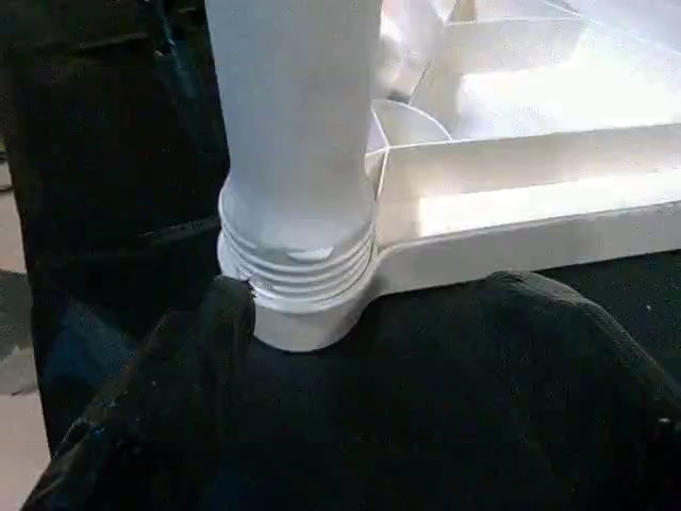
Check whether the distance from the camera to the spot at pixel (660, 328) is below 7.3 cm. (yes/no)
Answer:
no
For this image, determine the depth of the spot at pixel (643, 287). I need it in cm.
Answer:
19.4
What is the distance between the spot at pixel (660, 328) and the spot at pixel (643, 287), measured point to point, in cm?
Answer:
2.2
